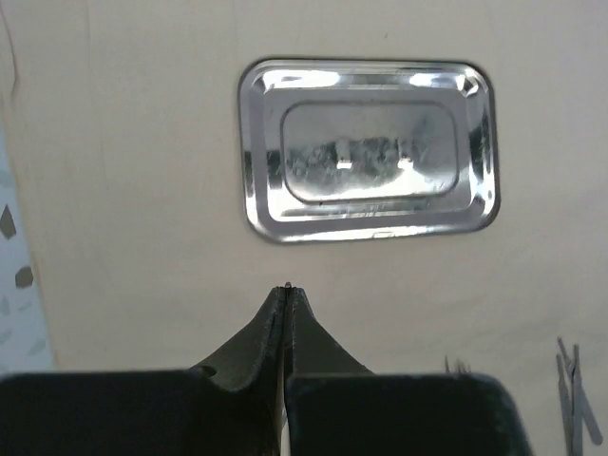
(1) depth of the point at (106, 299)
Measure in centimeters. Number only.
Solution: 30.5
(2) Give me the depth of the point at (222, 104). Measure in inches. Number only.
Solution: 12.6
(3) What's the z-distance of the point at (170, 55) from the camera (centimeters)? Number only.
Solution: 31.4
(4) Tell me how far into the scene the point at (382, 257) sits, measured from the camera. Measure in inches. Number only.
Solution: 13.6
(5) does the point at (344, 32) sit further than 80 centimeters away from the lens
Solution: No.
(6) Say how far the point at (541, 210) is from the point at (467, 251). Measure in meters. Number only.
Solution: 0.094
